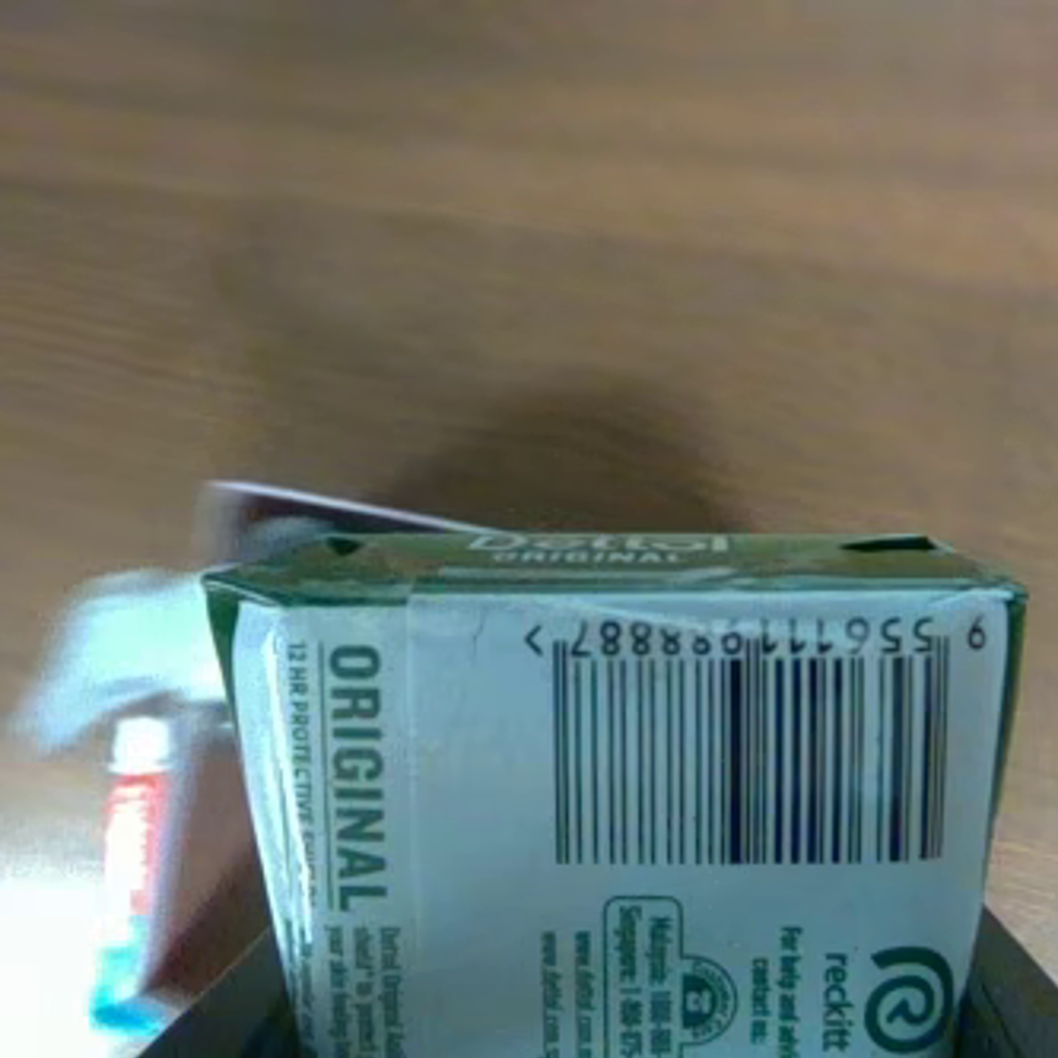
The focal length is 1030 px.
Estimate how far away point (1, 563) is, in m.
0.51
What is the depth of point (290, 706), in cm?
6.6
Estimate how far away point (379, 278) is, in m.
0.46
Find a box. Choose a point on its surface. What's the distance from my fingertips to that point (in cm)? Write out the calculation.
Where the fingertips would meet: at (586, 947), depth: about 9.5 cm
Box: at (630, 748), depth: about 6.5 cm
Forward = object depth - fingertip depth = 6.5 - 9.5 = -3.0 cm
Right of the fingertips: about 0.3 cm
Down from the fingertips: about -2.4 cm
Total distance = sqrt(forward^2 + right^2 + down^2) = sqrt((-3.0)^2 + 0.3^2 + (-2.4)^2) = 3.9 cm
